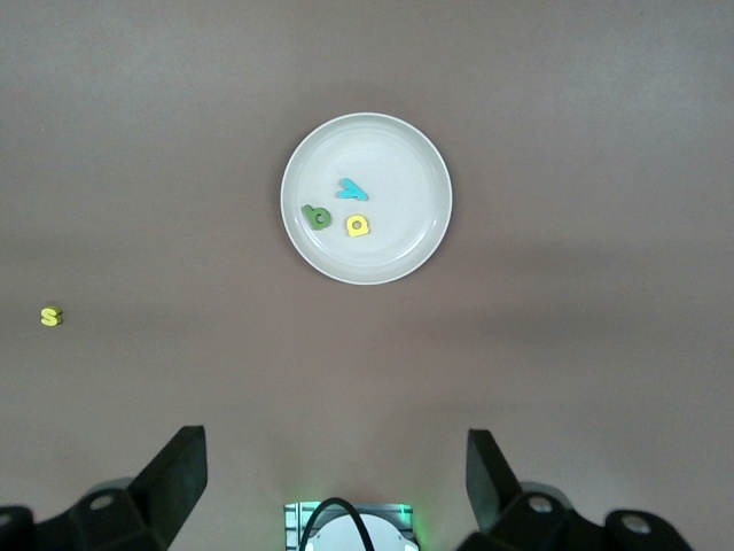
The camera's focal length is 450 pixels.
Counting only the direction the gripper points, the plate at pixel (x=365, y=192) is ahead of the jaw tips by 0.381 m.
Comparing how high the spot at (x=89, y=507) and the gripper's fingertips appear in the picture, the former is lower.
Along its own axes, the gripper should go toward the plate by 0.009 m to the right and 0.118 m up.
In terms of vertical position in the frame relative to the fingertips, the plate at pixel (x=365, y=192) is further up.
